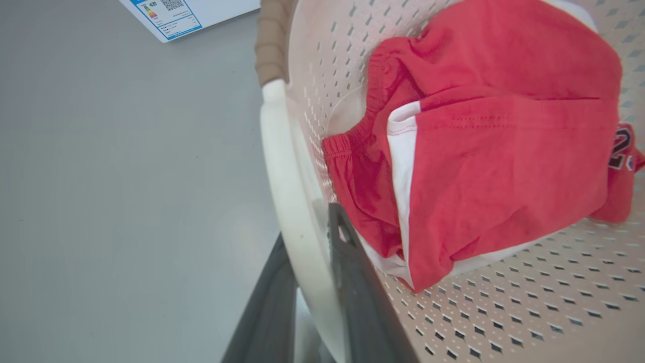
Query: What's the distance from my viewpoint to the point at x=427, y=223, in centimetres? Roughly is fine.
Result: 14 centimetres.
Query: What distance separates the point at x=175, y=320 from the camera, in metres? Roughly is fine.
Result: 0.42 metres.
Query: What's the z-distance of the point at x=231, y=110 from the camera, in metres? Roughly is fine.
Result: 0.44 metres.
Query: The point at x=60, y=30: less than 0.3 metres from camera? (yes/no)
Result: No.
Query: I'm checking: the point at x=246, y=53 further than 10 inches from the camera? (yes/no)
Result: Yes.
